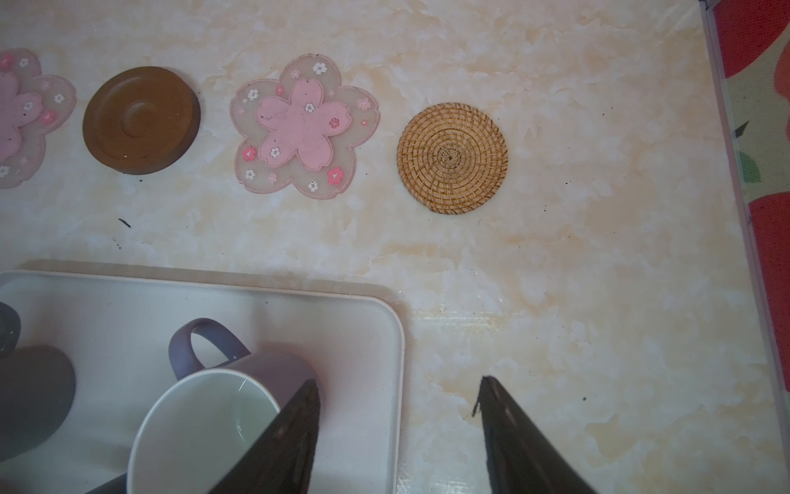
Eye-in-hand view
Thinking about the actual objects, which is larger, the flower coaster @ (303,119) or the tan rattan coaster @ (451,146)?
the flower coaster
With the flower coaster @ (303,119) as the goal, is the required motion of the tan rattan coaster @ (451,146) to the left or to the right in the image?
left
Quick one: in the image, is the brown round disc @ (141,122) right of the flower coaster @ (303,119) or left of it?
left
